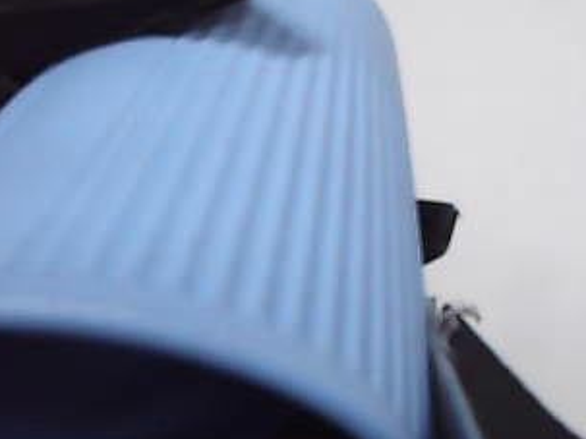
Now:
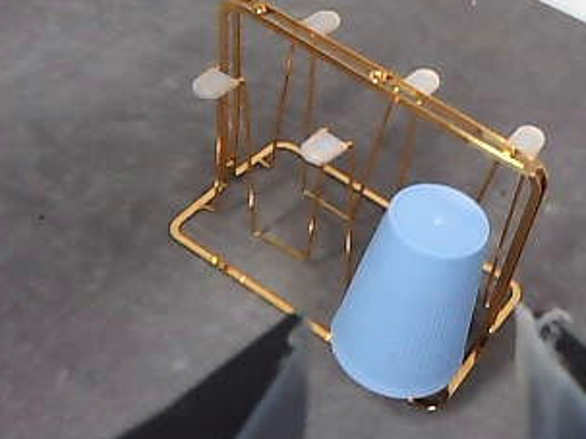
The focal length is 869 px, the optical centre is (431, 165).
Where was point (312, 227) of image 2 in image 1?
out of view
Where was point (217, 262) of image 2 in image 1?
out of view
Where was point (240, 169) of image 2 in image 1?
out of view
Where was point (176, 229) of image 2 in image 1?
out of view
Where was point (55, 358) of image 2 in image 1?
out of view
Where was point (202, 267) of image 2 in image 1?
out of view
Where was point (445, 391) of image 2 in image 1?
out of view
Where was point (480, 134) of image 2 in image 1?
out of view
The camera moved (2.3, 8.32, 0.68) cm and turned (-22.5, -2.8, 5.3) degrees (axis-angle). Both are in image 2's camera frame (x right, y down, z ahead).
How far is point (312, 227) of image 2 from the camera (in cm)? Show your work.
In image 1: out of view, so can't triangulate
Depth by eye ≈ 62.3 cm
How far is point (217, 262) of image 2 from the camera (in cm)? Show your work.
In image 1: out of view, so can't triangulate
Depth by eye ≈ 59.4 cm
